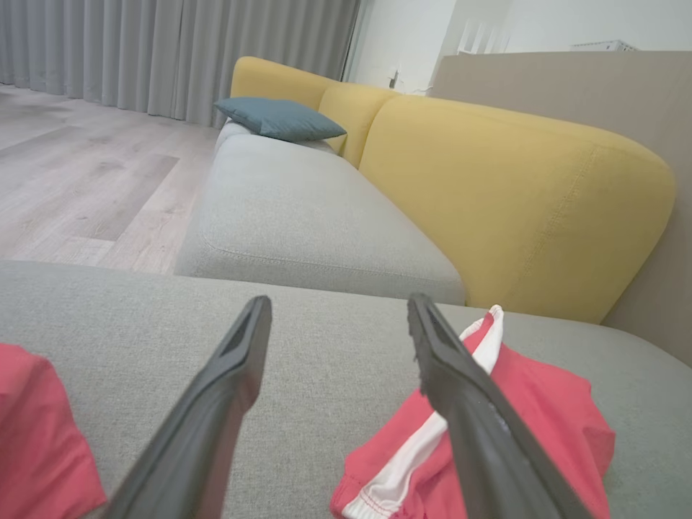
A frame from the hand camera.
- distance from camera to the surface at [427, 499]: 18 centimetres
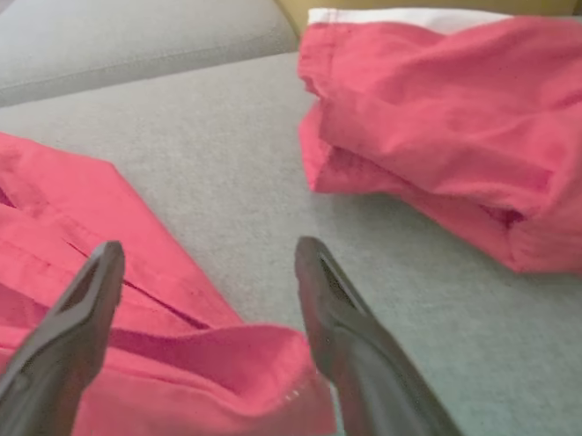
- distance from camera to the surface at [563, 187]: 17 centimetres
